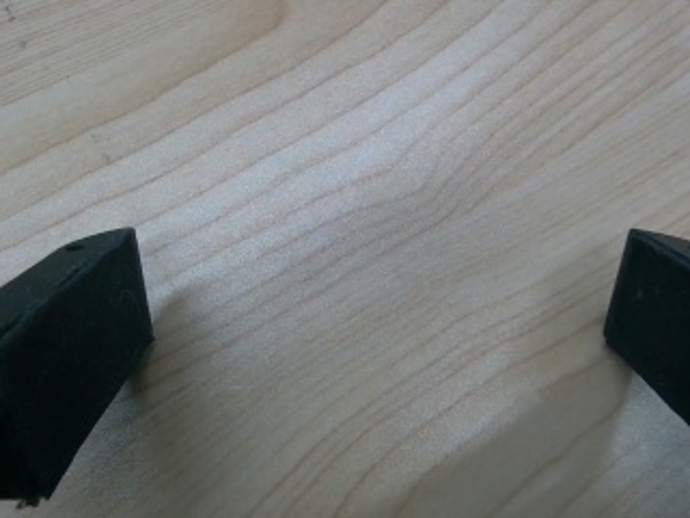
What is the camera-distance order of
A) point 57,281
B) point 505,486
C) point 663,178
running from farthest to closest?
1. point 663,178
2. point 505,486
3. point 57,281

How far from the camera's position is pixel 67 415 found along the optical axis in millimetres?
63

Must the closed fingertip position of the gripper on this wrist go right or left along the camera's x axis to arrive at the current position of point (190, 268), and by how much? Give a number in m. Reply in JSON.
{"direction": "left", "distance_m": 0.043}

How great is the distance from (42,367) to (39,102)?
0.087 meters

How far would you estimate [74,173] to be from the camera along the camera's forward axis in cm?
10.9

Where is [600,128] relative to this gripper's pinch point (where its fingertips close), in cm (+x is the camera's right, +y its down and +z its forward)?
(5.4, -3.5, 0.5)

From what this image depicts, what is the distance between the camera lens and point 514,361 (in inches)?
3.71

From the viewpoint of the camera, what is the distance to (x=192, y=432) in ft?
0.290

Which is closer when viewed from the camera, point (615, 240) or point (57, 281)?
point (57, 281)

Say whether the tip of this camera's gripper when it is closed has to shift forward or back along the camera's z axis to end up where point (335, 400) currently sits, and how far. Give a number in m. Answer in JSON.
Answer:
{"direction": "back", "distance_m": 0.020}

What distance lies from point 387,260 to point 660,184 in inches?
2.71

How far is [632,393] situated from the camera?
92 mm

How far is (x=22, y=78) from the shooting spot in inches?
4.70

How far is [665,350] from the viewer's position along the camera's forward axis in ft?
0.233

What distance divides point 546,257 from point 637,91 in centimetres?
5.6

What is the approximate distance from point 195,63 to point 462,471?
115 millimetres

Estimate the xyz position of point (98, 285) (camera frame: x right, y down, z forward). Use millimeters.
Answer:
(-37, 4, 71)

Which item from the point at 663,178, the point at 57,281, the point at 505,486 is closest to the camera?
the point at 57,281

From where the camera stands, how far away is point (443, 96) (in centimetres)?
11.9

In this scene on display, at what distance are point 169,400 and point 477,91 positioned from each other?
102mm

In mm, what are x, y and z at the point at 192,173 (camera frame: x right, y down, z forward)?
(-36, -20, 110)

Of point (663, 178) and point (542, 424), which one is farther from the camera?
point (663, 178)

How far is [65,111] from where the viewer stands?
116 millimetres

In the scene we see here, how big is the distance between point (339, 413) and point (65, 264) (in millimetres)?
54

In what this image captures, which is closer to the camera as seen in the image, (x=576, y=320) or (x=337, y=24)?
(x=576, y=320)

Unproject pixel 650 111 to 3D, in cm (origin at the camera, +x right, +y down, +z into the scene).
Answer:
(7.8, -3.8, 11.8)

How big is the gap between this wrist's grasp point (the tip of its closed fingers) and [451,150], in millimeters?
32
